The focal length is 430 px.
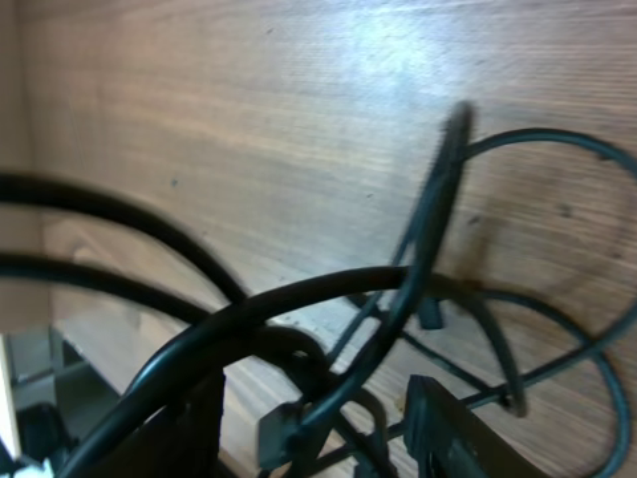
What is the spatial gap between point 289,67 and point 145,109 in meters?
0.211

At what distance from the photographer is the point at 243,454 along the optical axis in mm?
450

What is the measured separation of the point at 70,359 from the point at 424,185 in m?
2.513

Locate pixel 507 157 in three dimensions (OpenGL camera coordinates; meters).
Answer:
(0.099, 0.043, -0.224)

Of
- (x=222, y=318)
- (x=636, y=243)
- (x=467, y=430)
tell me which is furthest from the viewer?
(x=636, y=243)

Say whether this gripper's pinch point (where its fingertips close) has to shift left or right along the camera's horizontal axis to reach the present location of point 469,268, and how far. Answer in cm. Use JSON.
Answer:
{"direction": "right", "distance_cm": 8.8}

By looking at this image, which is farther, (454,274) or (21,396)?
(21,396)

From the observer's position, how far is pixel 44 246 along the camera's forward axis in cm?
74.5

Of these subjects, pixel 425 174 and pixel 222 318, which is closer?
pixel 222 318

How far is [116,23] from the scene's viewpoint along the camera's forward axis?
0.454 meters

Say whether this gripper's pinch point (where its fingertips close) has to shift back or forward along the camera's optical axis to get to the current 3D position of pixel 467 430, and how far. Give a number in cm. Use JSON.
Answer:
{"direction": "back", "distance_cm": 2.8}

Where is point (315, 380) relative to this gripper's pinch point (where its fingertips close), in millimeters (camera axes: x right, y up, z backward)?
(-1, 0, -9)

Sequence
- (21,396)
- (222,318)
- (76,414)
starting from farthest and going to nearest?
(76,414) > (21,396) > (222,318)

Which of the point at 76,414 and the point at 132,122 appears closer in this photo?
the point at 132,122

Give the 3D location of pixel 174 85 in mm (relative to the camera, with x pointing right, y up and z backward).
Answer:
(-136, 145, -405)

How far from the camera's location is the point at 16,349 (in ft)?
6.592

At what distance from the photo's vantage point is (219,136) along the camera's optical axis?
1.229 feet

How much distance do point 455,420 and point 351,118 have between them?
23.9 cm

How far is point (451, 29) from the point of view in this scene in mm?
231

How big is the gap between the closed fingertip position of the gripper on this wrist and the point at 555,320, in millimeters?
178

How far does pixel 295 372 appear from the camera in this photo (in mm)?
101

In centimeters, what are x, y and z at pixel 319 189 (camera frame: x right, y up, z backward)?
(0.1, 3.6, -31.3)

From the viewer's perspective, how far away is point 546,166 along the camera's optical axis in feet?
0.699

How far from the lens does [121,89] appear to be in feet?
1.547

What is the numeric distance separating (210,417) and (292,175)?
0.257 m

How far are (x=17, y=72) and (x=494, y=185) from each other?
0.732 m
